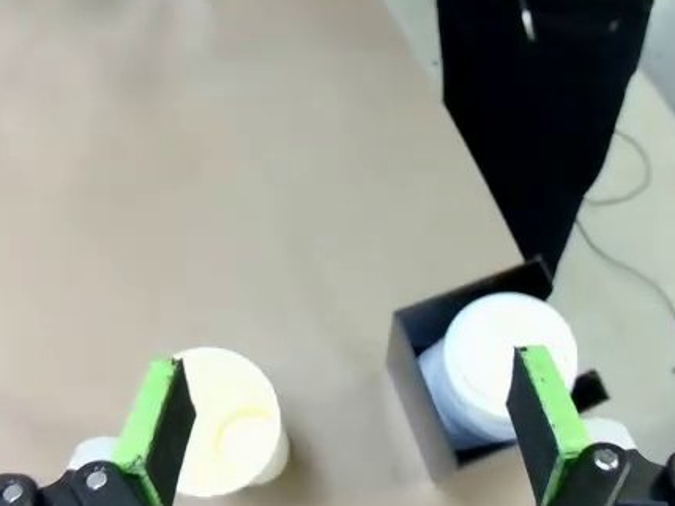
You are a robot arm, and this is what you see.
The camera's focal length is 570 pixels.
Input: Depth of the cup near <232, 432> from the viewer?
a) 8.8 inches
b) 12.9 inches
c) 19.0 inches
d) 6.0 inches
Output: b
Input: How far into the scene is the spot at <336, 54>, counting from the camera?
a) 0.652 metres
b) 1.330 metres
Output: a
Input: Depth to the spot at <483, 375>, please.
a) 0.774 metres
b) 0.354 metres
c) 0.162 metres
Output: b
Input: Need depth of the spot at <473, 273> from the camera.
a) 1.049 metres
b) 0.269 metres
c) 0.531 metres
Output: c
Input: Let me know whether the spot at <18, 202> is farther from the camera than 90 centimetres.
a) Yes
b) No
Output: b
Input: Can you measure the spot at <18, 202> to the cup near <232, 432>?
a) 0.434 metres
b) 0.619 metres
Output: a
